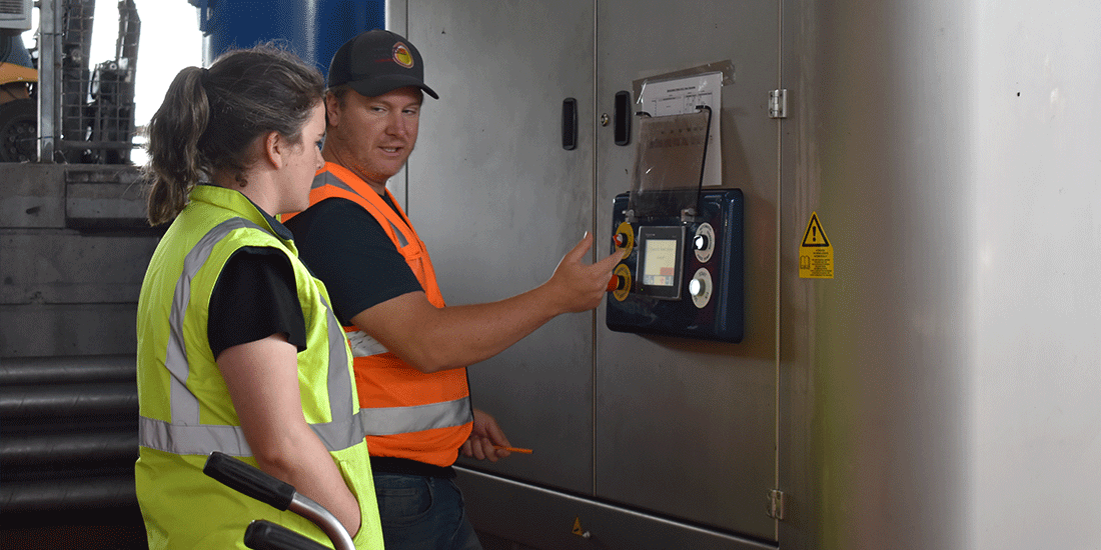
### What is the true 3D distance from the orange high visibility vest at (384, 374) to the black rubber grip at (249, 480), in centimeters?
About 77.4 cm.

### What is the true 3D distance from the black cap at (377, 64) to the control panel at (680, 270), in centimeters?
About 76.4 cm.

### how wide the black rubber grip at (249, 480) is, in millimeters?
About 37 mm.

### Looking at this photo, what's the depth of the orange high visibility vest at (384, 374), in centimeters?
About 253.6 cm.

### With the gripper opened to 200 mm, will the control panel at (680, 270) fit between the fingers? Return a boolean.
False

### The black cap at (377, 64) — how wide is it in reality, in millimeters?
About 180 mm.

